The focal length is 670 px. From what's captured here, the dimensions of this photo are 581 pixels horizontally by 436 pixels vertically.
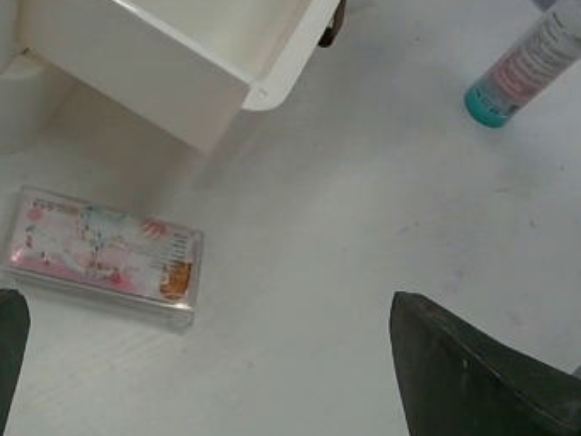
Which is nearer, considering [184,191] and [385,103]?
[184,191]

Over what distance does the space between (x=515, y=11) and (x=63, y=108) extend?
497 mm

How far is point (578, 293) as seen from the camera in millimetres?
556

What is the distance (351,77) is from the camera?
1.859ft

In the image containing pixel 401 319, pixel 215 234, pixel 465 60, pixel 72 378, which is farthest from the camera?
pixel 465 60

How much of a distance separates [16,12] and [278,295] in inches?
9.12

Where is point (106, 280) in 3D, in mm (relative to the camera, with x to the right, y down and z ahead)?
(-106, 36, 379)

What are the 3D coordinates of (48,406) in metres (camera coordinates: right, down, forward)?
(-0.130, 0.101, 0.346)

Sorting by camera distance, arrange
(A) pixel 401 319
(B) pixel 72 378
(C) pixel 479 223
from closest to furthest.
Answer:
1. (A) pixel 401 319
2. (B) pixel 72 378
3. (C) pixel 479 223

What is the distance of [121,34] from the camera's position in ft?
1.021

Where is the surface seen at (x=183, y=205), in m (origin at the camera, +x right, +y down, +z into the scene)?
(-0.072, -0.008, 0.440)

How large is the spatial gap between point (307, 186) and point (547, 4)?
0.460 metres

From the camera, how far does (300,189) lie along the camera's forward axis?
488mm

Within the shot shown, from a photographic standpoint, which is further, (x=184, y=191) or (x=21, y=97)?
(x=184, y=191)

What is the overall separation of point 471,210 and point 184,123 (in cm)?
29.0

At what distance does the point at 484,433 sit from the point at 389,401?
35.2cm

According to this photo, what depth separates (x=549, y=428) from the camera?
0.077 metres

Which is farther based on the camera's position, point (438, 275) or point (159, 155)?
point (438, 275)

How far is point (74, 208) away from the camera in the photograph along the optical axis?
1.283 feet

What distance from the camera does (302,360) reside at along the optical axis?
1.391 ft

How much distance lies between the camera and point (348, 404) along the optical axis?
0.422m

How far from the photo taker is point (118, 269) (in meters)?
0.385
